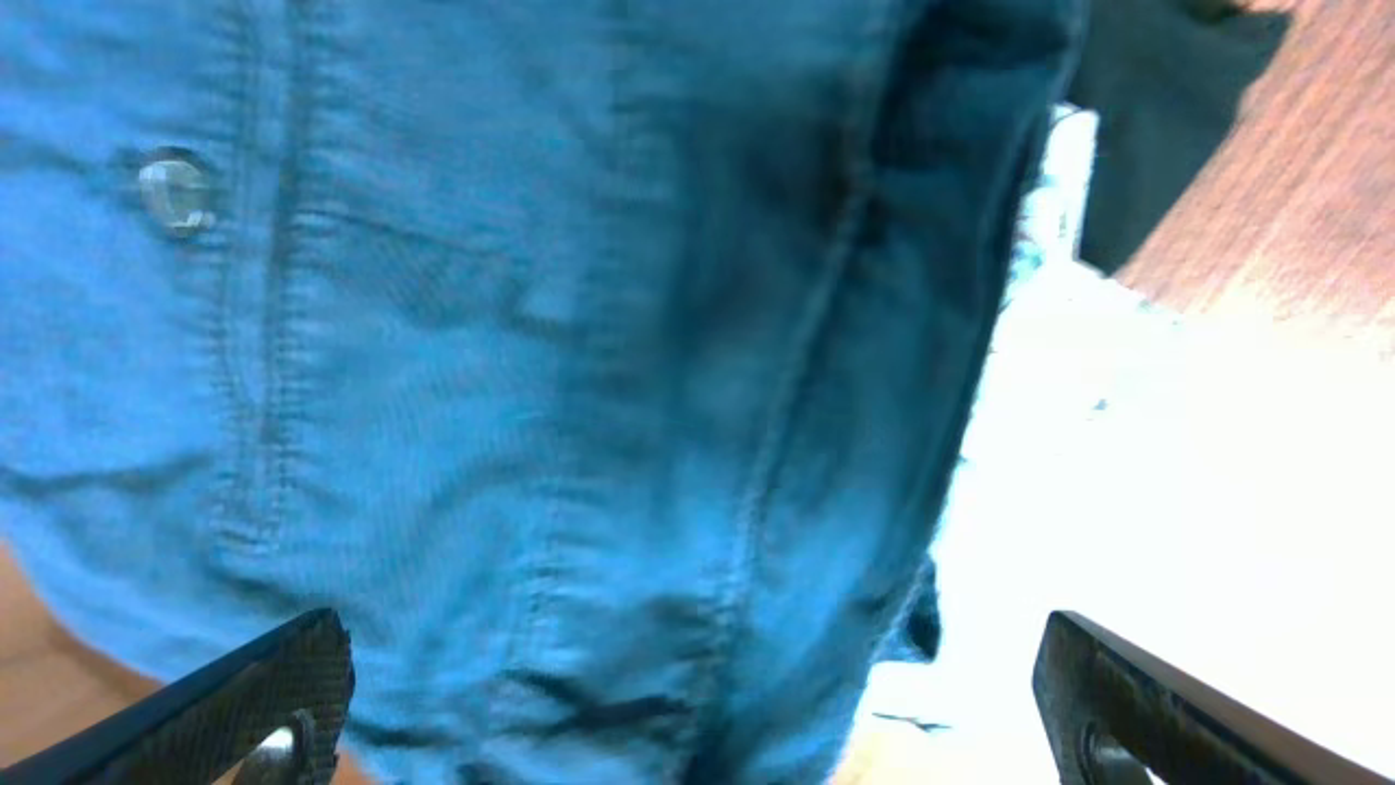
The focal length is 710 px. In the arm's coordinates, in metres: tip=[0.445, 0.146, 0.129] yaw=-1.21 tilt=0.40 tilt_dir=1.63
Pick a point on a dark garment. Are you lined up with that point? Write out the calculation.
Dark garment: at (502, 284)
Where the gripper would land: (866, 368)
Error right in the picture ~ -0.097 m
Error up in the picture ~ 0.025 m
Picture right, in the arm's axes = (cos(yaw), sin(yaw)) = (cos(-1.21), sin(-1.21)) = (0.353, -0.936)
Picture up, in the arm's axes = (-sin(yaw), cos(yaw)) = (0.936, 0.353)
Move = error right * picture right + error up * picture up = -0.097 * (0.353, -0.936) + 0.025 * (0.936, 0.353) = (-0.011, 0.100) m
Goal = tip + move = (0.445, 0.146) + (-0.011, 0.100) = (0.434, 0.246) m
Length of the move = sqrt((-0.011)**2 + 0.100**2) = 0.101 m
Lined up (within 0.02 m)? 0.101 >= 0.02, so no
